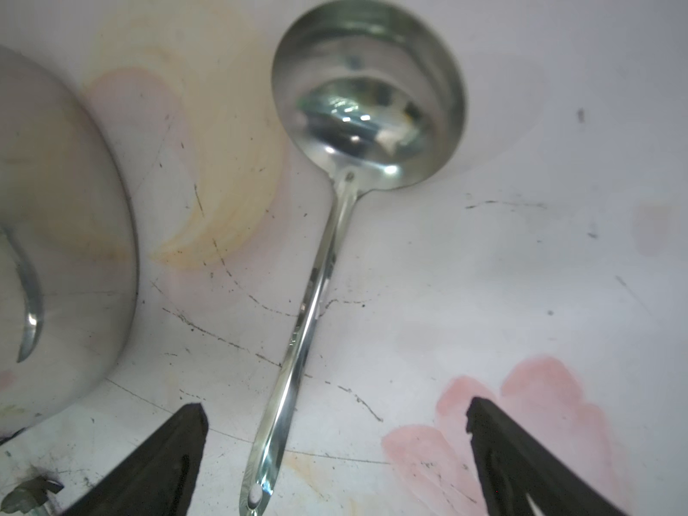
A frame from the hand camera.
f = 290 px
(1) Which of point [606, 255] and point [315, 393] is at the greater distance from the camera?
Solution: point [315, 393]
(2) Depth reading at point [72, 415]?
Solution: approximately 0.233 m
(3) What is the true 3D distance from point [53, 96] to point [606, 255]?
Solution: approximately 0.290 m
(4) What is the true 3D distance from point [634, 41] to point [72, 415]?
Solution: approximately 0.405 m
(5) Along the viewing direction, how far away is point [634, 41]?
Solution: approximately 0.110 m
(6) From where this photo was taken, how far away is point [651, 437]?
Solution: approximately 0.130 m
